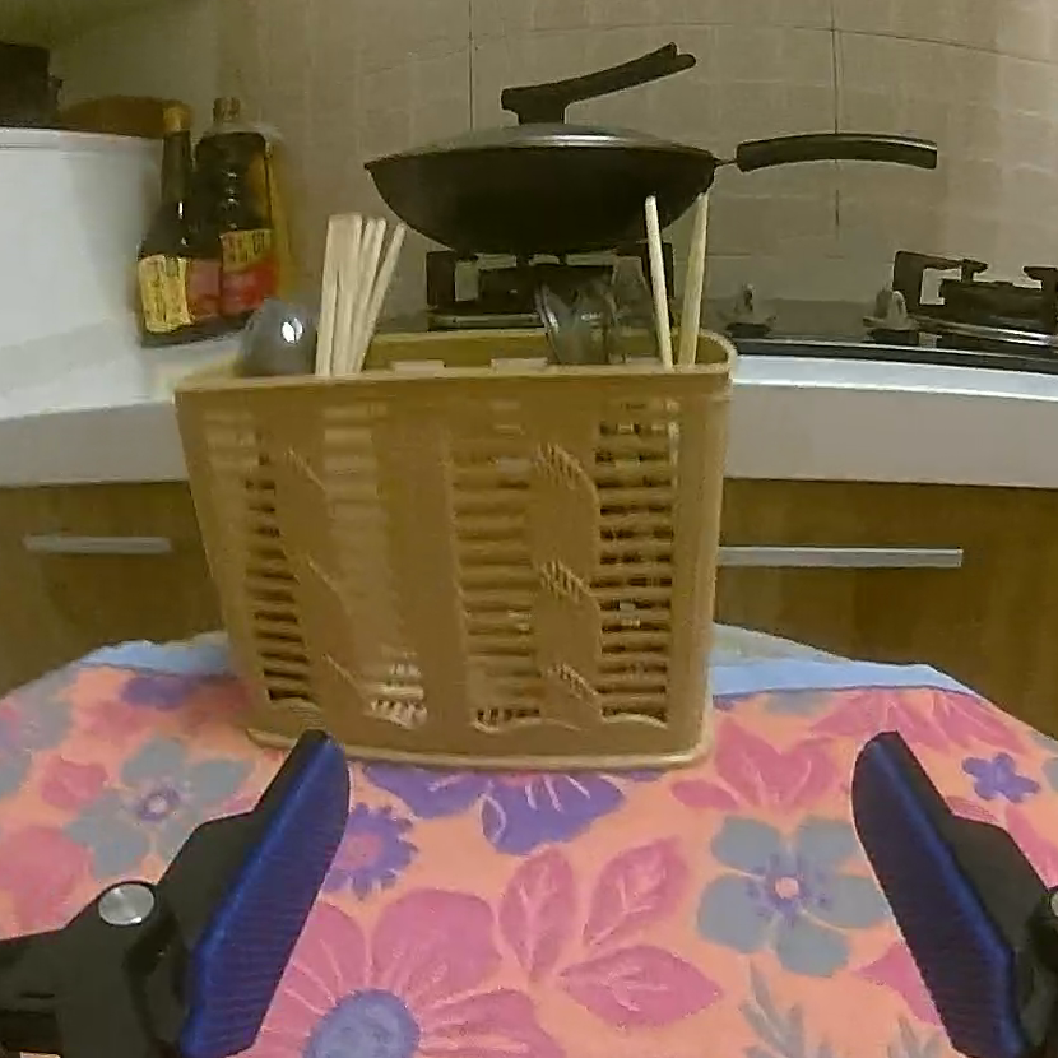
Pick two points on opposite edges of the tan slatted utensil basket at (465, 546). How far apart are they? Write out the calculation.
Actual size ≈ 16.2 cm
Edge pixels: (449, 764), (456, 333)
Size in the image = √((456 - 449)² + (764 - 333)²) = 431 px
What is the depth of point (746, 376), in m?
0.389
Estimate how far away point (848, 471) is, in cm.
38.9
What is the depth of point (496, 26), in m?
0.813
